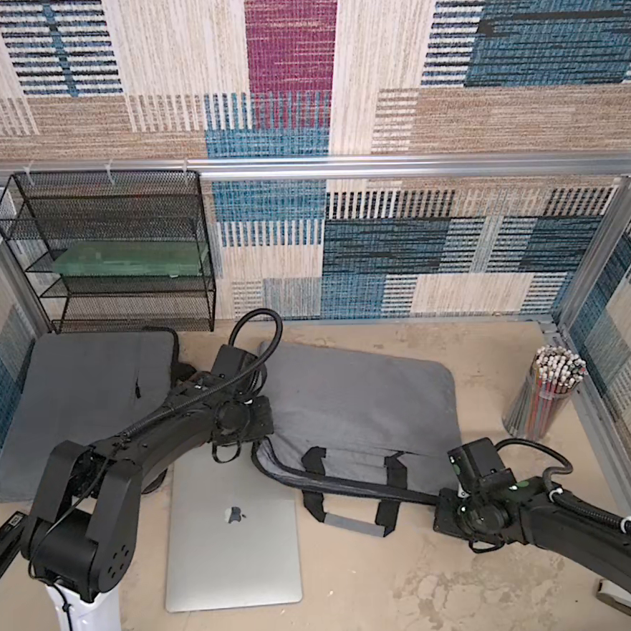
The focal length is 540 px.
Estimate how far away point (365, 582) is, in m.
0.873
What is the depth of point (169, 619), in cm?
84.8
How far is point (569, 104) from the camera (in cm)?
90.1
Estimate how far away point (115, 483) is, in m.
0.510
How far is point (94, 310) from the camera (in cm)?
121.6
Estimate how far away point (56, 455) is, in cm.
52.6
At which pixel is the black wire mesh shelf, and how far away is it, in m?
(102, 253), 0.997 m
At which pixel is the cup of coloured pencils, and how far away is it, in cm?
(555, 374), 90.2 cm
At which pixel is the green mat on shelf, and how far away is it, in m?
(78, 257), 1.007 m
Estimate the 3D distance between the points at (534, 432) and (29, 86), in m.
1.048
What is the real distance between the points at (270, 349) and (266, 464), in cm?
26.9
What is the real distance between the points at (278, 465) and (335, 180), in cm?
53.3
